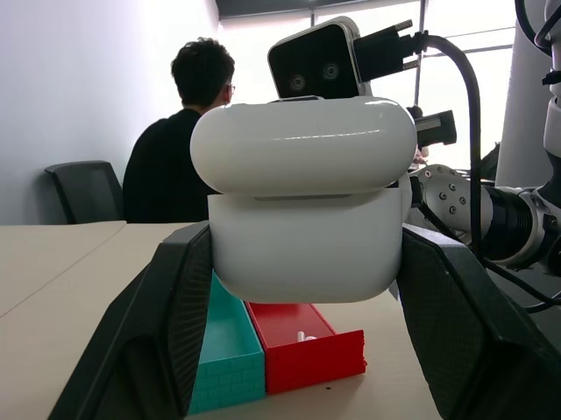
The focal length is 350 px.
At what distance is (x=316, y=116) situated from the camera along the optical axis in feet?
0.254

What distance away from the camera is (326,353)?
9.74 inches

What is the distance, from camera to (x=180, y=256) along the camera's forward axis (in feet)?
0.242

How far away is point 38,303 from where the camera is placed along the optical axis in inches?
15.00

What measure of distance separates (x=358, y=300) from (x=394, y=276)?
1.1 centimetres

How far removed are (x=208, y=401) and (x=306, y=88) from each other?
0.673ft

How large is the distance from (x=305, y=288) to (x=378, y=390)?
0.203 m

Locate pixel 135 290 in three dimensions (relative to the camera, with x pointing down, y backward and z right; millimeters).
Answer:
(15, -66, -28)

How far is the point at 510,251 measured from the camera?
0.829 ft

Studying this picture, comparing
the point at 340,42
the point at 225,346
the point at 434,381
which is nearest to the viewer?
the point at 434,381

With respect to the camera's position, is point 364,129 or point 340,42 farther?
point 340,42

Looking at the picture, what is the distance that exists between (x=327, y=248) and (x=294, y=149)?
26 mm

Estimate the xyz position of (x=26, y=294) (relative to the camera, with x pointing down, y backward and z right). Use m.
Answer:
(0.098, -0.403, -0.300)

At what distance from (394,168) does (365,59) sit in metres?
0.113

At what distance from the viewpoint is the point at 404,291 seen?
9.0 cm

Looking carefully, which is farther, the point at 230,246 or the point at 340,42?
the point at 340,42

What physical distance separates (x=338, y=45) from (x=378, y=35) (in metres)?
0.021

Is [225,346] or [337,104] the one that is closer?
[337,104]

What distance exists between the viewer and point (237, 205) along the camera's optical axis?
0.089 m

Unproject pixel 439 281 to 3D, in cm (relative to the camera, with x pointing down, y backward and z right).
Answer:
(1.4, -7.1, 3.3)

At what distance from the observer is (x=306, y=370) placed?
0.805 feet

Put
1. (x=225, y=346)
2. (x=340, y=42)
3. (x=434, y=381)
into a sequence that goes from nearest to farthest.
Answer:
(x=434, y=381), (x=340, y=42), (x=225, y=346)

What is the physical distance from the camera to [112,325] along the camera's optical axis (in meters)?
0.062
